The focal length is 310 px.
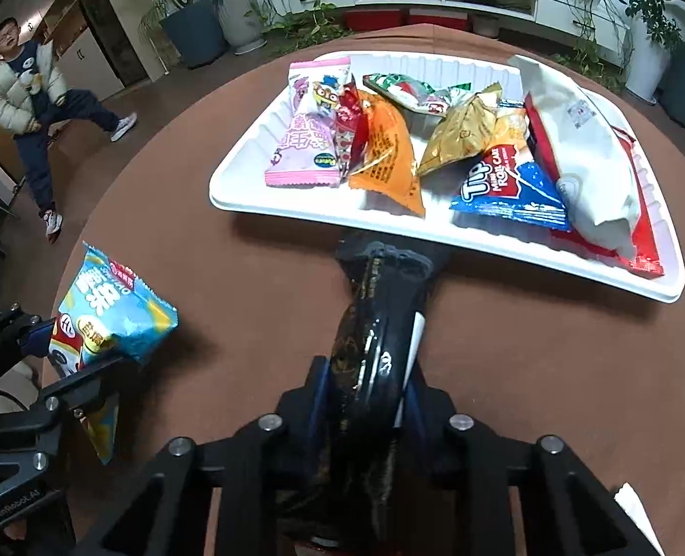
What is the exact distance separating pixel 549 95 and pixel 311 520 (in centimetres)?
25.7

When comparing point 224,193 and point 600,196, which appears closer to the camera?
point 600,196

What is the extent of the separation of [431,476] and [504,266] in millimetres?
118

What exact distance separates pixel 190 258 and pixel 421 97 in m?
0.19

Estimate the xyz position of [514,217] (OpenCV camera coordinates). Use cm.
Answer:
(8.3, -3.0, 13.0)

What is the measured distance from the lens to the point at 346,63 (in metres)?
0.20

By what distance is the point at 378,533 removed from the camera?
77 mm

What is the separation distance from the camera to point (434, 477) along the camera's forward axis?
0.199ft

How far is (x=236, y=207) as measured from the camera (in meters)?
0.15

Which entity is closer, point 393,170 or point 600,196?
point 600,196

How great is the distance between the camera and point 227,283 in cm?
16.7

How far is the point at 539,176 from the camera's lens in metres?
0.13

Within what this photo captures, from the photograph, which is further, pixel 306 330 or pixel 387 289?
pixel 306 330

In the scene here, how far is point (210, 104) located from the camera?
29.6cm

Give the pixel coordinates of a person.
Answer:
[33, 106]

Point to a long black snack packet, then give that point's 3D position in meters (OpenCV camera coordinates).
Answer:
[378, 331], at (0.012, 0.018, 0.100)

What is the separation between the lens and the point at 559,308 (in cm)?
12.7

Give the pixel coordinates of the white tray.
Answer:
[243,191]

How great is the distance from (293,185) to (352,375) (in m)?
0.13

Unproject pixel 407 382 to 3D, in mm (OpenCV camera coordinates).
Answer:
(21, 35, 95)
